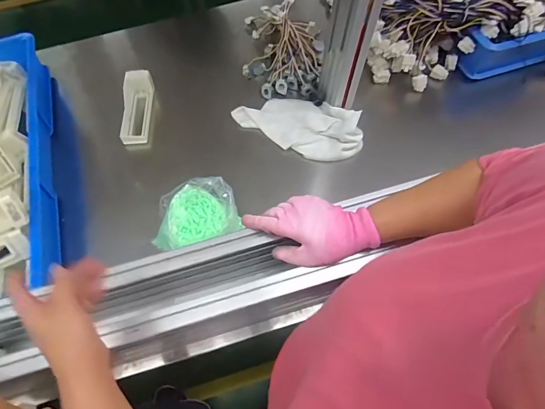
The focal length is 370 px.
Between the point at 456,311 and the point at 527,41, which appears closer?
the point at 456,311

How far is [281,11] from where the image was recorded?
2.793 ft

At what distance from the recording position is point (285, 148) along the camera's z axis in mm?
744

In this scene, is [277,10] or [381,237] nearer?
[381,237]

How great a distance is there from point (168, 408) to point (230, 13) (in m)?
1.18

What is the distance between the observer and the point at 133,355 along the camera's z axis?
55.8cm

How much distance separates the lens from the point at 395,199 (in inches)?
19.26

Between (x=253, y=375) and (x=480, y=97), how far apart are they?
1.03 m

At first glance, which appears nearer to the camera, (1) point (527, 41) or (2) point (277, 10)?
(1) point (527, 41)

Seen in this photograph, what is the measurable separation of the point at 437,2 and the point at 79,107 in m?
0.82

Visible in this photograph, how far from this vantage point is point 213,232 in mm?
561

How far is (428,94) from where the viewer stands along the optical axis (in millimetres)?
849

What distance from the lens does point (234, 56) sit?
0.99 m

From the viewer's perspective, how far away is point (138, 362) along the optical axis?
0.56m

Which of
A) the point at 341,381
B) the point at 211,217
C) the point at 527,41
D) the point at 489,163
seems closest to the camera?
the point at 341,381

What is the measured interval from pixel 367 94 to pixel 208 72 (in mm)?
443

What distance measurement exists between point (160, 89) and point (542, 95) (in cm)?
91.9

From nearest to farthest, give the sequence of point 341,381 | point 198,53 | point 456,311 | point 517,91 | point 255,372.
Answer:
point 456,311, point 341,381, point 517,91, point 198,53, point 255,372

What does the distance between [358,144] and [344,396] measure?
0.53m

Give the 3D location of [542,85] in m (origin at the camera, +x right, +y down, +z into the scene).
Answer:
(0.571, -0.253, 0.853)

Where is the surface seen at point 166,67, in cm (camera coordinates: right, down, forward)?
(-29.6, -37.9, 100.9)

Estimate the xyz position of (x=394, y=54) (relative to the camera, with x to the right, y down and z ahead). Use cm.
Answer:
(24.8, -30.9, 79.3)

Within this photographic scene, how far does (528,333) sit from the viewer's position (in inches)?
8.35
